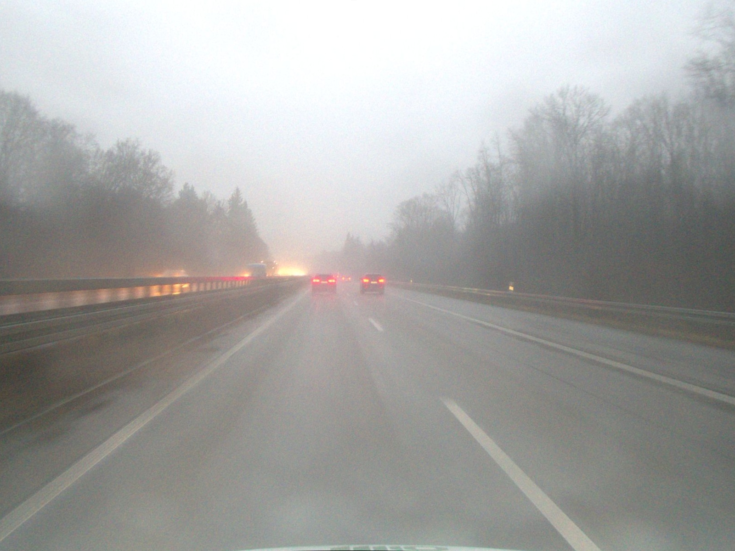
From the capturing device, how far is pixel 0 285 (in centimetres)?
878

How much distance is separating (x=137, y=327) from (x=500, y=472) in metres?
10.8

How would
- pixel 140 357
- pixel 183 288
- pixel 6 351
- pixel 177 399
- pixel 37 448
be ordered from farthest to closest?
pixel 183 288
pixel 140 357
pixel 177 399
pixel 6 351
pixel 37 448

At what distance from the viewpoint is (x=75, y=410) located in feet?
26.1

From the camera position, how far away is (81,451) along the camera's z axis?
247 inches

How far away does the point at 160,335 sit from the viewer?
49.7 ft

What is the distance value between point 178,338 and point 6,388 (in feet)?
20.4

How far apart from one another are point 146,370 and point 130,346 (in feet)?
5.14

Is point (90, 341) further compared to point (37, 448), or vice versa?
point (90, 341)

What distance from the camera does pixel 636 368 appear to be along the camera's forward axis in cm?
1316

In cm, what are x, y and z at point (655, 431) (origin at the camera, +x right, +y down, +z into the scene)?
(287, 148, 746)

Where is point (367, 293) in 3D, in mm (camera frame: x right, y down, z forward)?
(-10, 1393, 59956)

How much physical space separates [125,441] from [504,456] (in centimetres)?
345

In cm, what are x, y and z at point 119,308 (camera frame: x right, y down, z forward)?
(-481, 61, 1429)

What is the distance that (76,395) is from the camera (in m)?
8.38

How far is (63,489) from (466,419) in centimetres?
433

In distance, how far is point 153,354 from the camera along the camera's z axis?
474 inches

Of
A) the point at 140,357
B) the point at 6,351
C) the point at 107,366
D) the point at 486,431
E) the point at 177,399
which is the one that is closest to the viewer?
the point at 486,431

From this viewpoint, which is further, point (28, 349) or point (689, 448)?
point (28, 349)

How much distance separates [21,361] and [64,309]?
1016mm

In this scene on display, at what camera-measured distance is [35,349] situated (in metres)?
10.5

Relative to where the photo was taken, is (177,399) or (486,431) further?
(177,399)

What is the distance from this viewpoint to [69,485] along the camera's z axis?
210 inches
